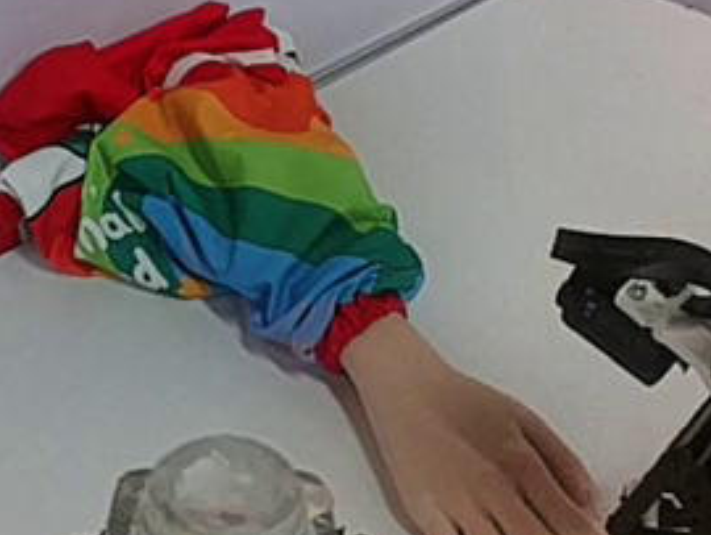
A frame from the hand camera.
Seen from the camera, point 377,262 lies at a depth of 510 millimetres.
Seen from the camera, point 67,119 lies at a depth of 614 millimetres.
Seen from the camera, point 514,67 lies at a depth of 763 millimetres.
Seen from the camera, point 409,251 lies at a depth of 529 millimetres.
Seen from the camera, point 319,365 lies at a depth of 535 millimetres.
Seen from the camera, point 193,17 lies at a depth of 675 millimetres.
